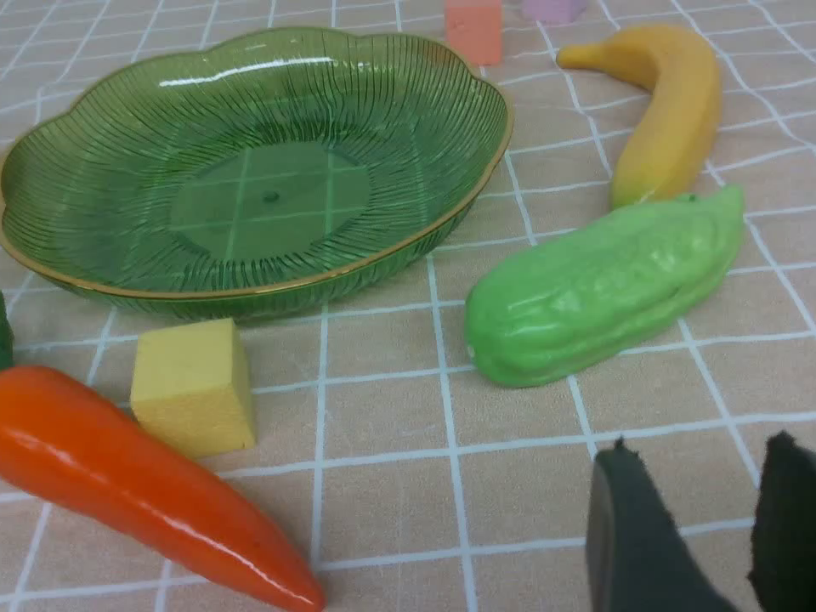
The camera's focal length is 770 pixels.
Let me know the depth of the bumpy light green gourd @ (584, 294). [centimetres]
Roughly 26.5 centimetres from the viewpoint.
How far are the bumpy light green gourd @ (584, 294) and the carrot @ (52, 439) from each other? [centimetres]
My estimate is 18.2 centimetres.
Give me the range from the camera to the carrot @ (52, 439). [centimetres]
Somewhere near 24.9 centimetres.
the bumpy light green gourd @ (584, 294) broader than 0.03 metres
yes
